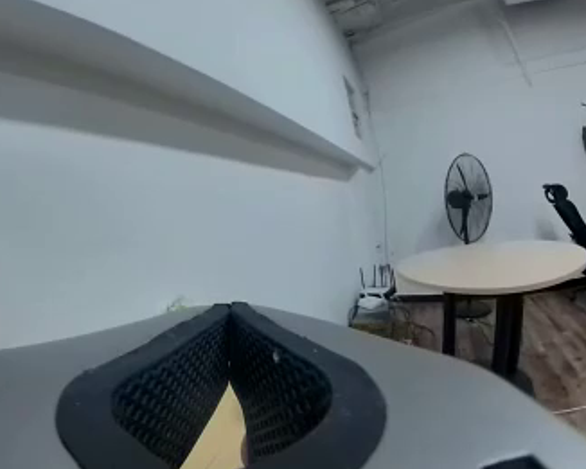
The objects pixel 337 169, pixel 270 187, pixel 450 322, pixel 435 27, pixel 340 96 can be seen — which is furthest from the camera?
pixel 435 27

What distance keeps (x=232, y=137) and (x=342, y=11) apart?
7.750 feet

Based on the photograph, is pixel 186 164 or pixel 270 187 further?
pixel 270 187

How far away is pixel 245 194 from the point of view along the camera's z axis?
3.160ft

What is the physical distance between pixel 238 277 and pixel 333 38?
2.182 meters

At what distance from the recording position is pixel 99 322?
1.556 feet

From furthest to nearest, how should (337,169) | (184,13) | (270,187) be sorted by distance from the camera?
(337,169), (270,187), (184,13)

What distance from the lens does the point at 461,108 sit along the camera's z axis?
8.098ft

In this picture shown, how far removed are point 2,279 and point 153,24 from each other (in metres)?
0.574

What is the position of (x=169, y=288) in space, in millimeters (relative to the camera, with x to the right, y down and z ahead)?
(-303, 147, 647)

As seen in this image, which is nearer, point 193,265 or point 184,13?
point 184,13

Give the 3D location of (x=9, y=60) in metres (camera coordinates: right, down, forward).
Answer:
(-0.498, -0.293, 0.247)

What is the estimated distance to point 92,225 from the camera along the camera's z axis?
0.453m

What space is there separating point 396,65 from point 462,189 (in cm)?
150.7

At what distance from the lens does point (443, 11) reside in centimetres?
230.9

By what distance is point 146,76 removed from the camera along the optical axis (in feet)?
1.612

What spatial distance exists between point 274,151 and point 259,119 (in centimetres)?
24.5

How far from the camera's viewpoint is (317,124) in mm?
1261

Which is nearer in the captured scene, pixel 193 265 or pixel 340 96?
pixel 193 265

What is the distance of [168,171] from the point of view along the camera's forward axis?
2.084 ft

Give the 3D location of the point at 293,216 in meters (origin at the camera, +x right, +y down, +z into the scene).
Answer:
(0.006, -0.085, 1.325)

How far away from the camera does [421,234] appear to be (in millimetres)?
2805

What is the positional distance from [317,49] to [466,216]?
6.235 feet
